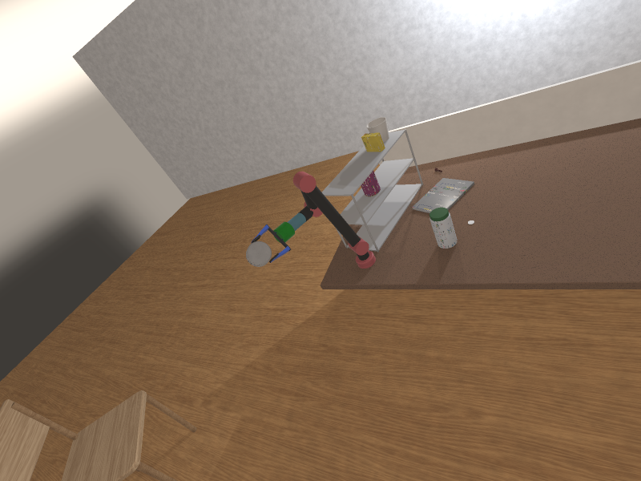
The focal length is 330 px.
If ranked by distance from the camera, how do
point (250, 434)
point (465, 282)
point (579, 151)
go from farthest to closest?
1. point (250, 434)
2. point (579, 151)
3. point (465, 282)

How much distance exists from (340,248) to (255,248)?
50.1 centimetres

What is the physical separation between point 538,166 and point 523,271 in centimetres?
58.5

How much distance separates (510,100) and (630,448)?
1.463m

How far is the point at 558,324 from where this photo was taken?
1527 mm

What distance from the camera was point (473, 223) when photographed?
4.112ft

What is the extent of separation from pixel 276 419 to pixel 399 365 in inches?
28.93

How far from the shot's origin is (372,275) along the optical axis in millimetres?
1281

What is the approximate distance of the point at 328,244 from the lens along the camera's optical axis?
2.849 metres

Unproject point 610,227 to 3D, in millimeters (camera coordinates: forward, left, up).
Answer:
(988, -879, 40)

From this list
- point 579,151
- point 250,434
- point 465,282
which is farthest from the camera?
point 250,434

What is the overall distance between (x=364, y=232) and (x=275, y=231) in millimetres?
498

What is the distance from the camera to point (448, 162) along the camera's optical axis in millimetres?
1662

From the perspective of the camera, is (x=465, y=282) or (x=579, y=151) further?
(x=579, y=151)

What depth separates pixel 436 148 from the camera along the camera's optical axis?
1.861 meters

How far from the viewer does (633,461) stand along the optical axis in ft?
3.598

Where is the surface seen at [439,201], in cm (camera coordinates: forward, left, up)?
(142.9, -52.1, 17.0)

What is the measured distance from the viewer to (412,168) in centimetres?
177.2

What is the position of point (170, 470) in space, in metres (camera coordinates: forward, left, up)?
(1.847, 0.850, -1.298)

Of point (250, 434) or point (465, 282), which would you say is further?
point (250, 434)

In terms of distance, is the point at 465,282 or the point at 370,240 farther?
the point at 370,240

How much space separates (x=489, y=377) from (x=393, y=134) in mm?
1186

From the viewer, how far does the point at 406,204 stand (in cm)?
153.0
